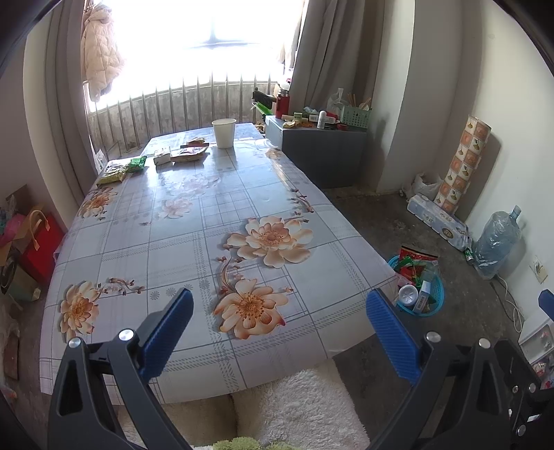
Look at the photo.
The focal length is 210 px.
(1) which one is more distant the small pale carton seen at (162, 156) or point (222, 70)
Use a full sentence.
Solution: Of the small pale carton seen at (162, 156) and point (222, 70), the one with the larger depth is point (222, 70).
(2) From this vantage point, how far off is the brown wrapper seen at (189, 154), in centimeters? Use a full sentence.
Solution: The brown wrapper seen at (189, 154) is at a depth of 52.7 cm.
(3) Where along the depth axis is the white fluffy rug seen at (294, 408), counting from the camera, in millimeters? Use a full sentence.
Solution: The white fluffy rug seen at (294, 408) is at a depth of 178 mm.
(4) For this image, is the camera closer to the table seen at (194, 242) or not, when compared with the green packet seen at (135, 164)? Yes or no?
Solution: Yes.
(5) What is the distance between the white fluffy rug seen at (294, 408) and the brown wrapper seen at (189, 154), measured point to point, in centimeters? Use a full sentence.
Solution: distance from the white fluffy rug seen at (294, 408) to the brown wrapper seen at (189, 154) is roughly 60.1 cm
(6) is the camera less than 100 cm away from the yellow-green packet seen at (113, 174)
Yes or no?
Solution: Yes.
